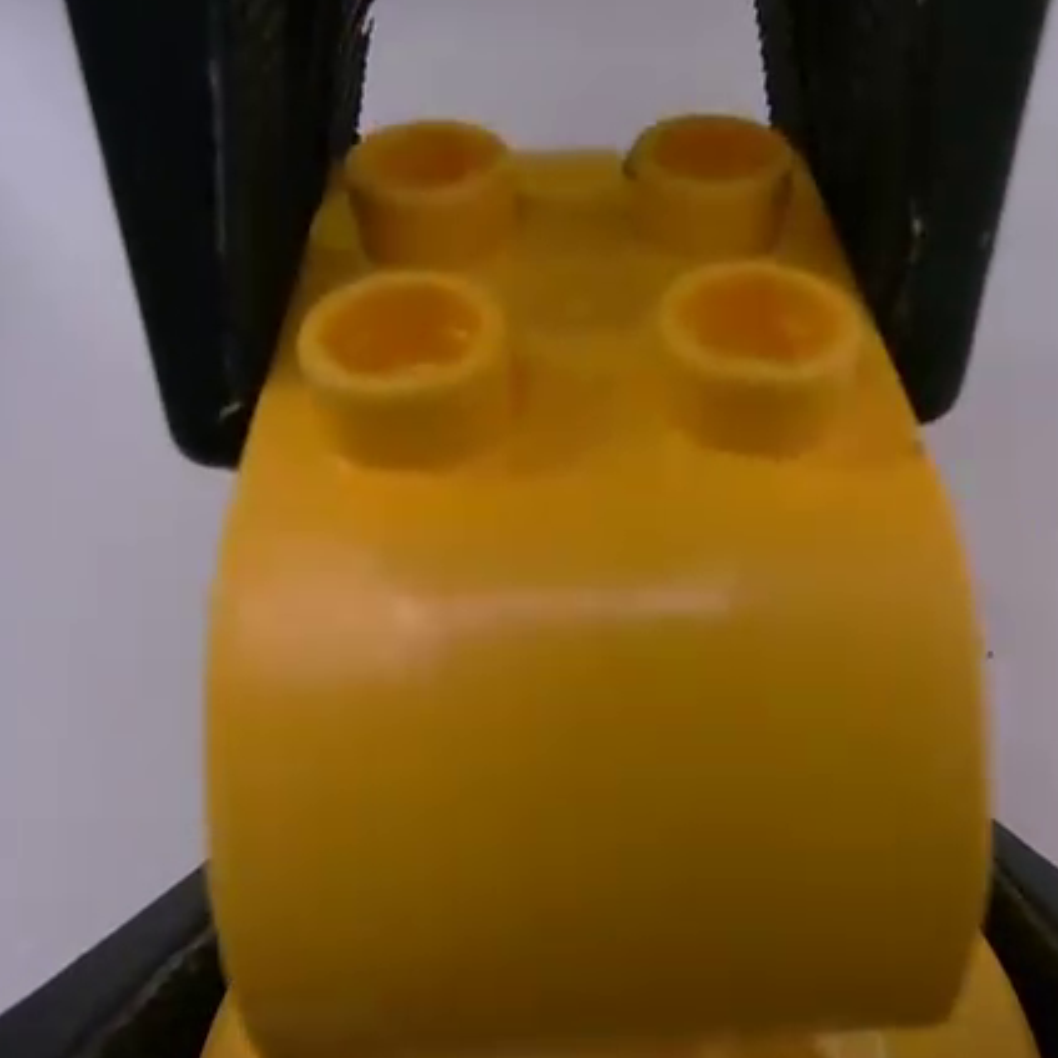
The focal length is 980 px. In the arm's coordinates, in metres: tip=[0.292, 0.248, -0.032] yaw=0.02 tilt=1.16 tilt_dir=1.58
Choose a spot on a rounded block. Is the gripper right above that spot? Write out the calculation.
Rounded block: at (592, 622)
Going straight down, the gripper lands at: (626, 869)
Offset right in the picture ≈ -0.002 m
Offset up in the picture ≈ -0.010 m, after correcting for the viewing angle (in raw pixels, the point is above the landing spot)
Picture right, in the arm's axes = (cos(yaw), sin(yaw)) = (cos(0.02), sin(0.02)) = (1.000, 0.020)
Picture up, in the arm's axes = (-sin(yaw), cos(yaw)) = (-0.020, 1.000)
Move = offset right × picture right + offset up × picture up = -0.002 × (1.000, 0.020) + (-0.010) × (-0.020, 1.000) = (-0.002, -0.010) m
Goal = tip + move = (0.292, 0.248) + (-0.002, -0.010) = (0.290, 0.238) m
Distance to move = √((-0.002)² + (-0.010)²) = 0.010 m
Lined up (within 0.02 m)? 0.010 < 0.02, so yes
